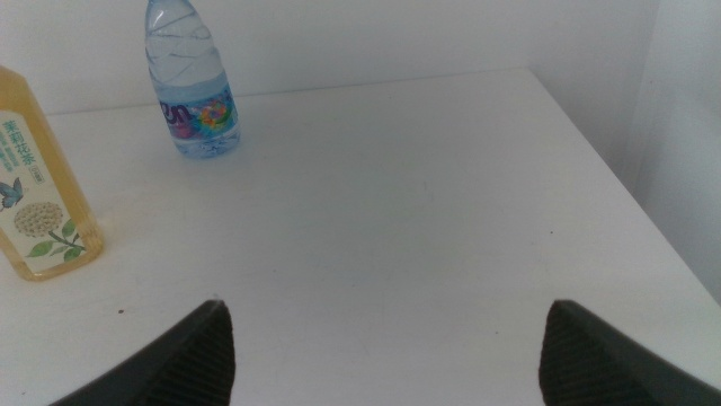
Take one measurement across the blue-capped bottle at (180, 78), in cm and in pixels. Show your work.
True span ≈ 6.2 cm
Endpoints: (155, 87), (221, 65)
Span in pixels = √((221 - 155)² + (87 - 65)²) = 70 px
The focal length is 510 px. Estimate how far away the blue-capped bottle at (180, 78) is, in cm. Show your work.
Distance from the camera = focal length × true span / span in pixels = 510 × 6.2 / 70 = 45.2 cm
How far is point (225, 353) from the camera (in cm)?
11.3
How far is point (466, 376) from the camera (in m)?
0.271
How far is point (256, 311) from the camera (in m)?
0.324
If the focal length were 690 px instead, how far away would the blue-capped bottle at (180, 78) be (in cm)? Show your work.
Distance from the camera = focal length × true span / span in pixels = 690 × 6.2 / 70 = 61.1 cm
